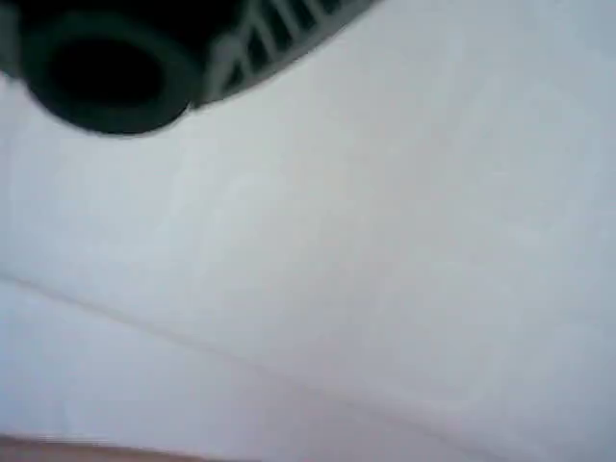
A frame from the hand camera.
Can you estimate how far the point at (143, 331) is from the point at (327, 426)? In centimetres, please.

15.2 centimetres

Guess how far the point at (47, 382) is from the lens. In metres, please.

0.325 metres

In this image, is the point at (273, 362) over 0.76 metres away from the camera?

No

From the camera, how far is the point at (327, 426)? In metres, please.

0.311 metres

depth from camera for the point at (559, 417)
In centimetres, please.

30.4 centimetres

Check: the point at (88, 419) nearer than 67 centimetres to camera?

Yes

